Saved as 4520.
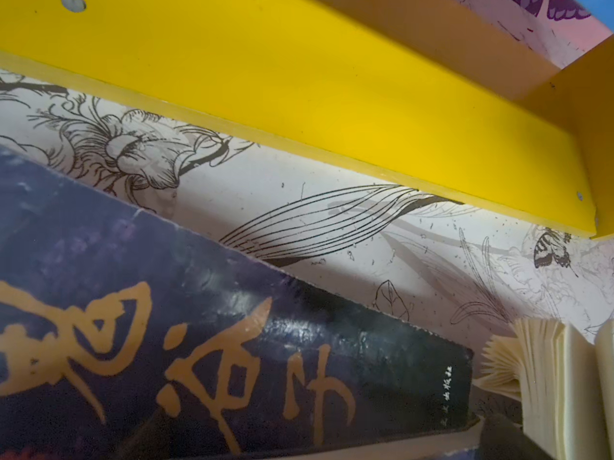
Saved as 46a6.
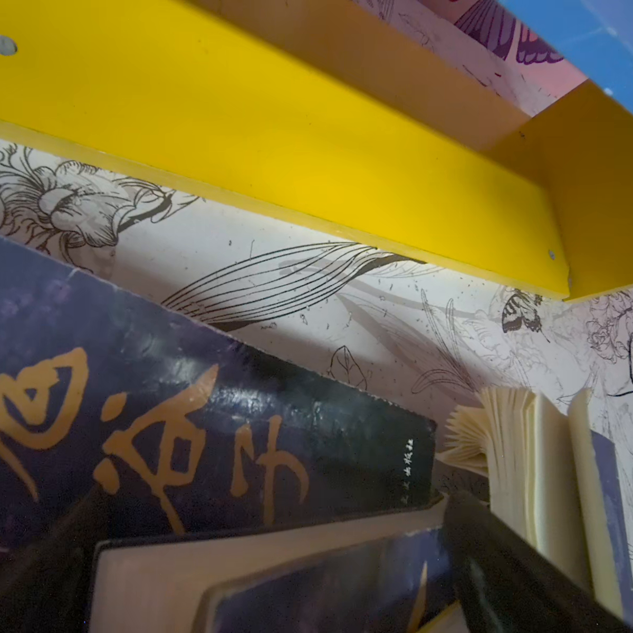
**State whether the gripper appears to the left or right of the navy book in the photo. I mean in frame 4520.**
right

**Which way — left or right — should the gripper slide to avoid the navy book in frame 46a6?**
right

